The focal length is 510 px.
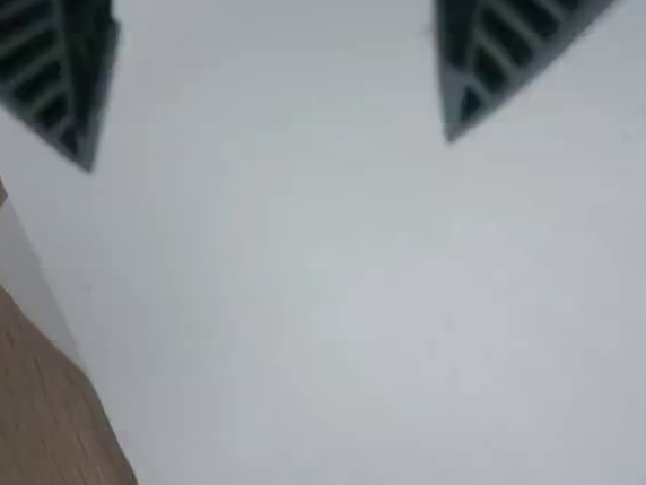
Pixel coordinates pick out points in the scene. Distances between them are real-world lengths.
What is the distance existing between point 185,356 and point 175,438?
43 mm

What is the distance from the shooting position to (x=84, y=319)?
0.239 metres

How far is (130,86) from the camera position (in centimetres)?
21.8

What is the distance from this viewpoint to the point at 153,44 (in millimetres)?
215

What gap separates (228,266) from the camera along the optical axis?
244 millimetres

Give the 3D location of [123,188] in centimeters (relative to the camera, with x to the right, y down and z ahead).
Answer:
(-8.9, -2.4, 22.8)

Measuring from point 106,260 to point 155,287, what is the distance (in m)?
0.025

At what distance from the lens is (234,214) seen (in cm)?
23.9

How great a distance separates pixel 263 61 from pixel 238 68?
0.037 feet

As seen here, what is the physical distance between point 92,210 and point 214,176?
0.055m

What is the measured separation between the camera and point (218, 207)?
23.7 cm

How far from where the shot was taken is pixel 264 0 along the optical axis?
0.219 m

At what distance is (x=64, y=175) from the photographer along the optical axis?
8.76 inches

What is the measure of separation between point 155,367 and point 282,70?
0.153 m

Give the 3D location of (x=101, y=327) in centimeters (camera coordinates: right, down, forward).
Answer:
(-10.3, 3.9, 24.1)

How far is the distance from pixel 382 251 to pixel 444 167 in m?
0.051

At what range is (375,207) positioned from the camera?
0.249 metres

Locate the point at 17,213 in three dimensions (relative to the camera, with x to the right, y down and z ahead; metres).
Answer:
(-0.133, -0.013, 0.223)
